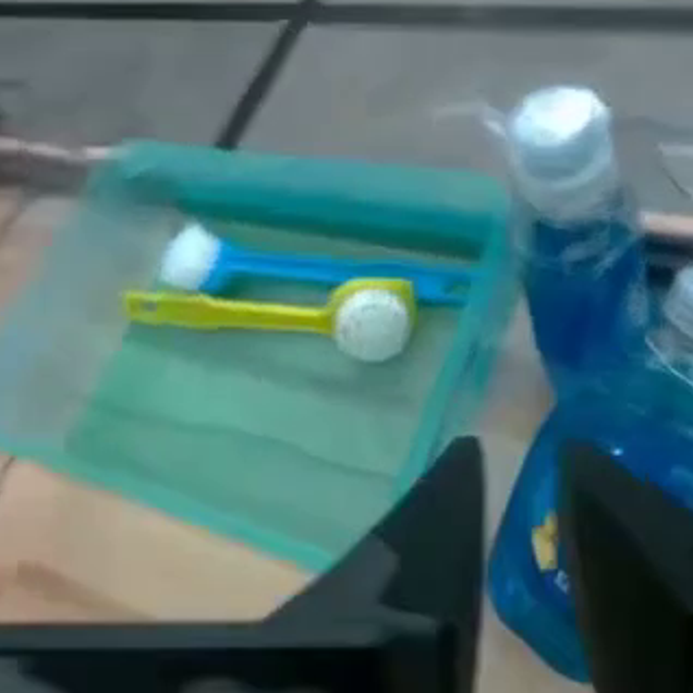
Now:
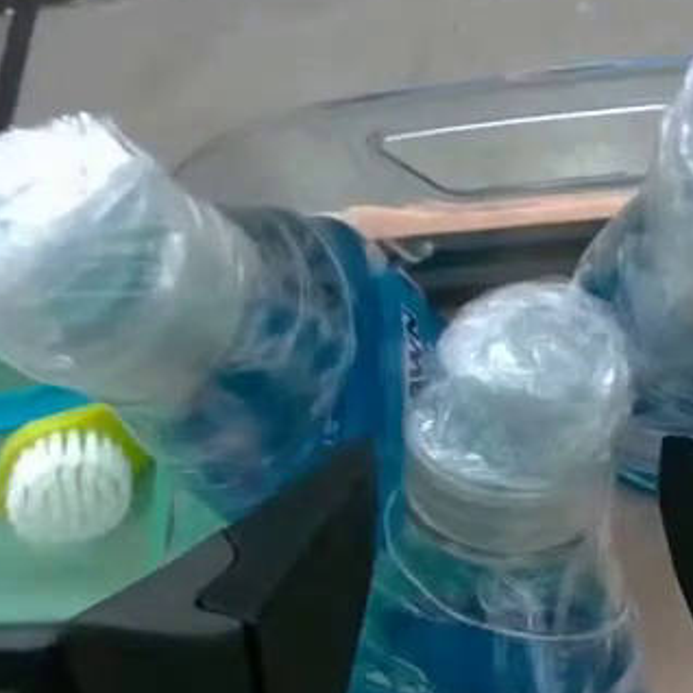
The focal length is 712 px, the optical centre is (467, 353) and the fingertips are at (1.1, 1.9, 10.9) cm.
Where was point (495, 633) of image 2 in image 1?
[691, 386]
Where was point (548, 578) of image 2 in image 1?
out of view
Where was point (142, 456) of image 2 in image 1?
[414, 322]
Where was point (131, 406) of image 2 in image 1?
[544, 214]
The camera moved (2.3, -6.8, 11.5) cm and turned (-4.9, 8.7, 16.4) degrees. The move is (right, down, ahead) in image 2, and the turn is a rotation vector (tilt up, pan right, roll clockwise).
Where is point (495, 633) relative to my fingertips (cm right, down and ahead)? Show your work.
In image 1: (691, 386)
Lens distortion: small
Without the rotation = (691, 386) rotated by (4.9, -8.7, -16.4) degrees = (570, 278)
Disparity in y = 278 - 633 = -355 px
Pixels from centre = 278 - 353 = -75 px
Depth = (focal length · move down - pixels from centre · move ahead) / disparity = (712 · (-6.8) - (-75) · 11.5) / (-355) = (-4841.6 - (-862.5)) / (-355) = -3979.1 / (-355) = 11.2 cm
Right of the camera = (x - centre x) · depth / focal length = (495 - 467) · 11.2 / 712 = 0.4 cm
Down from the camera = (y - centre y) · depth / focal length = (633 - 353) · 11.2 / 712 = 4.4 cm
From the fingertips = (right, down, depth) - fingertips = (0.4, 4.4, 11.2) - (1.1, 1.9, 10.9) = (-0.7, 2.5, 0.3) cm
Would the fingertips close on that exact spot? no
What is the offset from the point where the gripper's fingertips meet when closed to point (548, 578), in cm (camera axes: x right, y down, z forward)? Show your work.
In image 1: out of view, so can't triangulate
Depth by eye ≈ 10.5 cm
Right of the camera = (x - centre x) · depth / focal length = (548 - 467) · 10.5 / 712 = 1.2 cm
Down from the camera = (y - centre y) · depth / focal length = (578 - 353) · 10.5 / 712 = 3.3 cm
From the fingertips = (right, down, depth) - fingertips = (1.2, 3.3, 10.5) - (1.1, 1.9, 10.9) = (0.1, 1.4, -0.4) cm
Would the fingertips close on that exact spot? maybe
